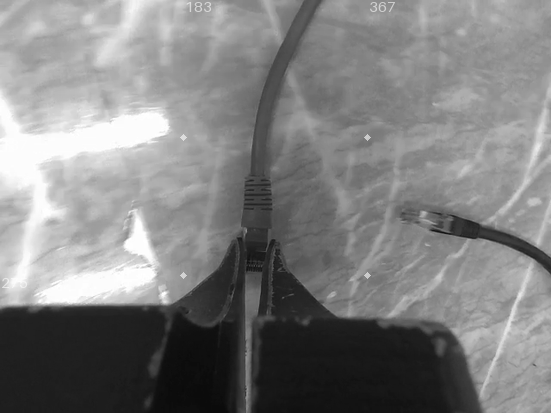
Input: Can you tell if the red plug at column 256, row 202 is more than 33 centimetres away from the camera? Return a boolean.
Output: False
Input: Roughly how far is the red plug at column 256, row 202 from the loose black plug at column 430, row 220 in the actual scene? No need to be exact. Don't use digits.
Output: Nine centimetres
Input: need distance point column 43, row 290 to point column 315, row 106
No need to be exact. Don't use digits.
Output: Fourteen centimetres
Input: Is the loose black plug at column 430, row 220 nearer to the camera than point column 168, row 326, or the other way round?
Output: Point column 168, row 326
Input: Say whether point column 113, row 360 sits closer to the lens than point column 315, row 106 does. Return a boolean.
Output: True
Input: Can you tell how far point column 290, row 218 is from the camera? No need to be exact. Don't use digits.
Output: Sixteen centimetres
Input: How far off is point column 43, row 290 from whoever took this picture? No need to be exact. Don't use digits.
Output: Fourteen centimetres
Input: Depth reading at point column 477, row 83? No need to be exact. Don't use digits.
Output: Sixteen centimetres
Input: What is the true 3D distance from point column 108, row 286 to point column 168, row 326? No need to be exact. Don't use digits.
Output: Thirteen centimetres
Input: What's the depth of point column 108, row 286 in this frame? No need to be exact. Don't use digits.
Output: Fifteen centimetres
